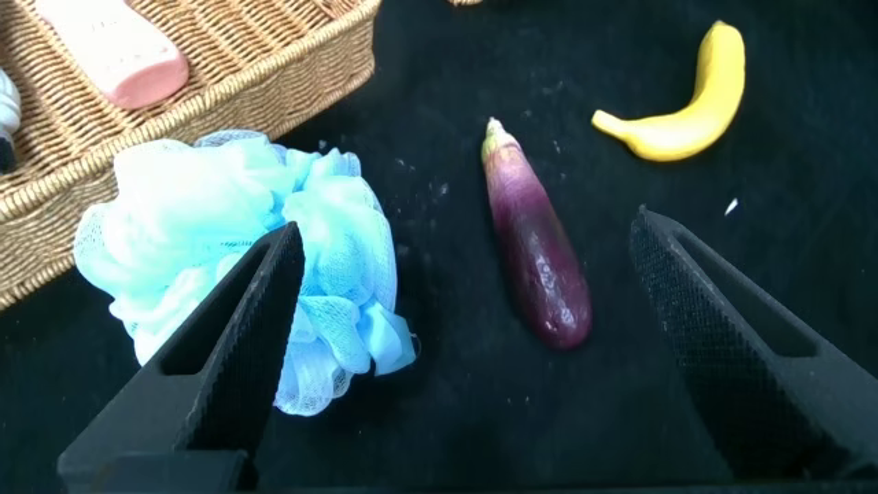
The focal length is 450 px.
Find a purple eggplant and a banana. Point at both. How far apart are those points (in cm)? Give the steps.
Purple eggplant: pixel (550, 287), depth ~ 26.0 cm
Banana: pixel (666, 137), depth ~ 33.4 cm
Gap in the image plane ~ 15.1 cm
Depth gap = 33.4 - 26.0 = 7.4 cm
Distance = sqrt(gap in the image plane**2 + depth gap**2) = sqrt(15.1**2 + 7.4**2) = 16.8 cm
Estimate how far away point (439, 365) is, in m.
0.265
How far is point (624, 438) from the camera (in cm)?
26.4
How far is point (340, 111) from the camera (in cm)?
32.3
